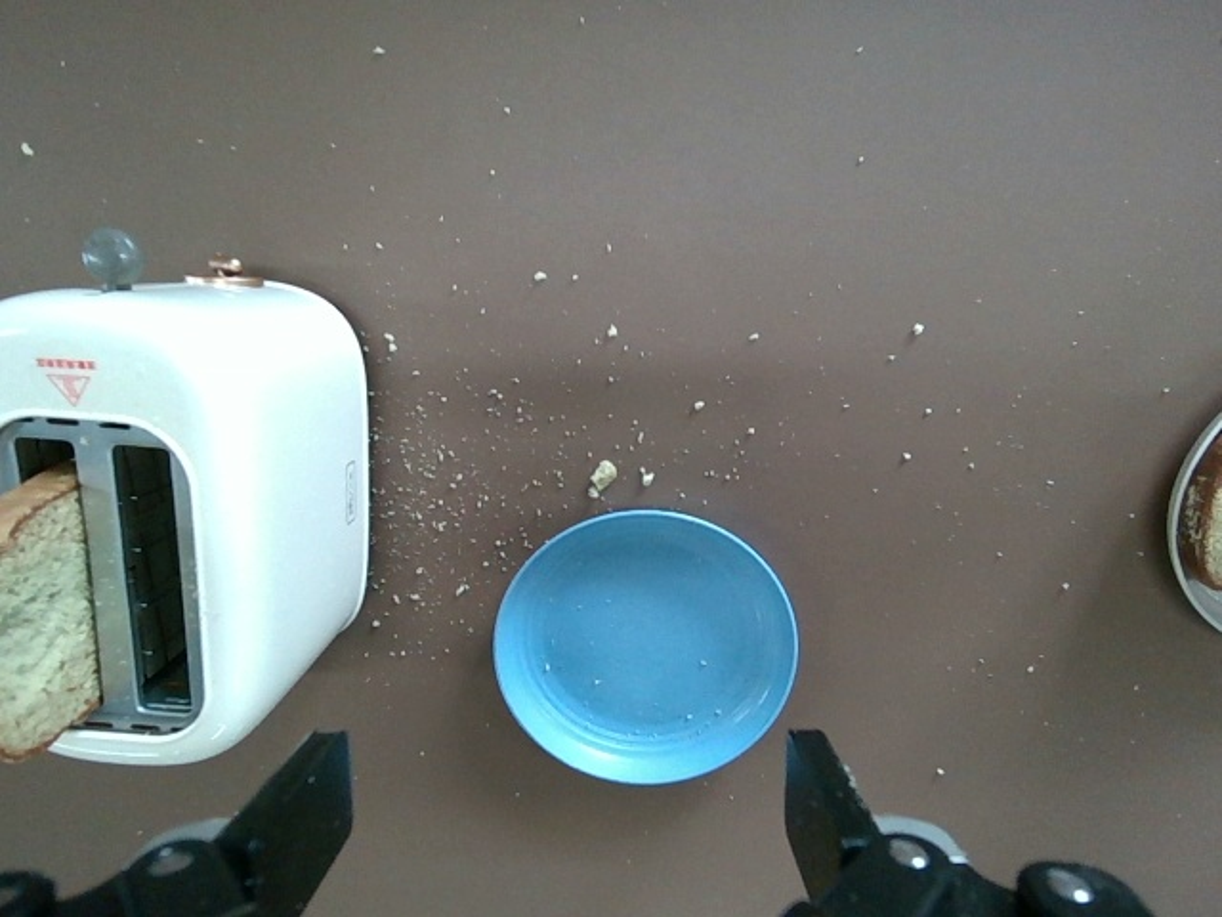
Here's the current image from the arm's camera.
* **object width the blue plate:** 197 mm
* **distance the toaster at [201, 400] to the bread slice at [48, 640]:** 124 mm
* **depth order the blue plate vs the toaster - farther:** the blue plate
